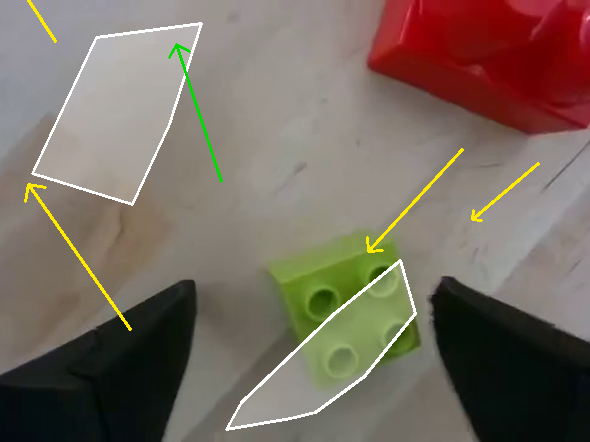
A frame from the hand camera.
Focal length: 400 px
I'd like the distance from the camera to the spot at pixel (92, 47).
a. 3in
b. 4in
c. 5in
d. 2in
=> b.
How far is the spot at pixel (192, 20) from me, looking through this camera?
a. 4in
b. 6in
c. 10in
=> a.
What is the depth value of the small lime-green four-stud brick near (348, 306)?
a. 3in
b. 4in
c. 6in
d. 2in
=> b.
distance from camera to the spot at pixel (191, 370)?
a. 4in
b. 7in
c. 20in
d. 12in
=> a.
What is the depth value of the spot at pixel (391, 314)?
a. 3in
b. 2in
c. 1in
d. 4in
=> d.
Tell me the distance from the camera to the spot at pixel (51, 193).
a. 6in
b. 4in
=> b.
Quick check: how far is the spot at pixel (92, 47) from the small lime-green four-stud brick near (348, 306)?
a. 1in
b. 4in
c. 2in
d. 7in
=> b.
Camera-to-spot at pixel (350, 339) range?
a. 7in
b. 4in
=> b.
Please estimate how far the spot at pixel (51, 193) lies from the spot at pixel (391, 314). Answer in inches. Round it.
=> 4in
